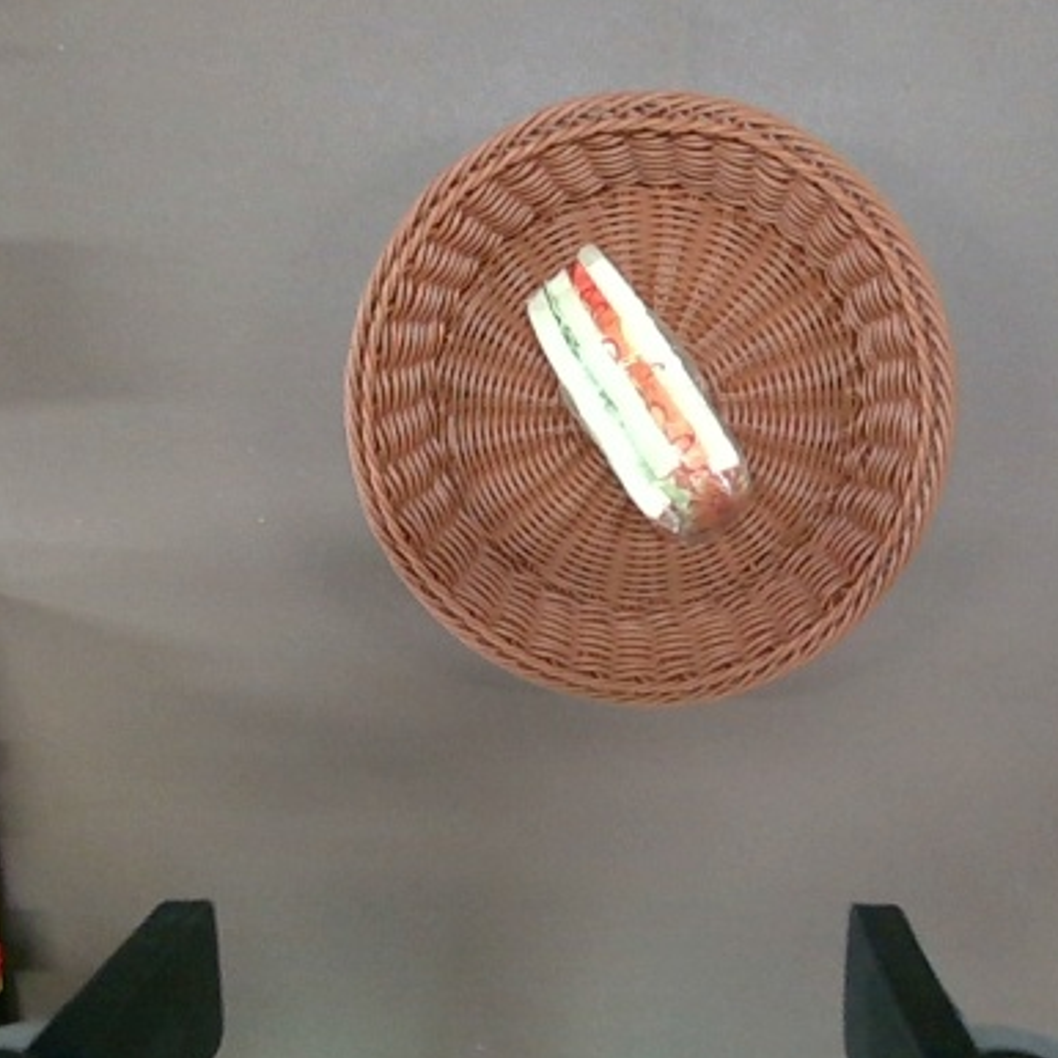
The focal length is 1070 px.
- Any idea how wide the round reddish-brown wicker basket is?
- About 29.1 cm.
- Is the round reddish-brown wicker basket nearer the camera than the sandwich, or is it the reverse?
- The sandwich.
